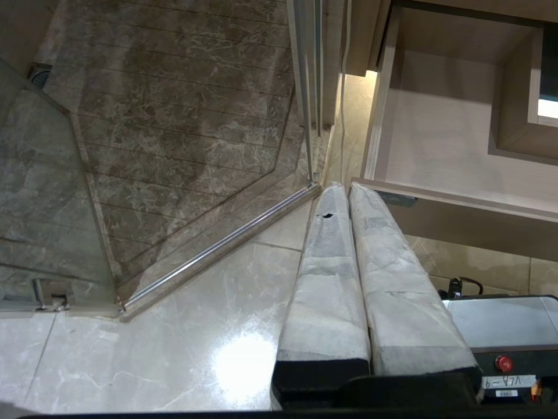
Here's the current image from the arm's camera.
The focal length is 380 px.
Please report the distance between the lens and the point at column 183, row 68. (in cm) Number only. 113.9
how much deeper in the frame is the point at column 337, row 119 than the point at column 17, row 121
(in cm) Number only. 22.0
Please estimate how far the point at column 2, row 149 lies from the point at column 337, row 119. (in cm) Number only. 76.2
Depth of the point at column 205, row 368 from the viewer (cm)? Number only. 92.8
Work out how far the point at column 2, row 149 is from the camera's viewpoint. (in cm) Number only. 76.6
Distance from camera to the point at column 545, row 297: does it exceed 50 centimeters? Yep
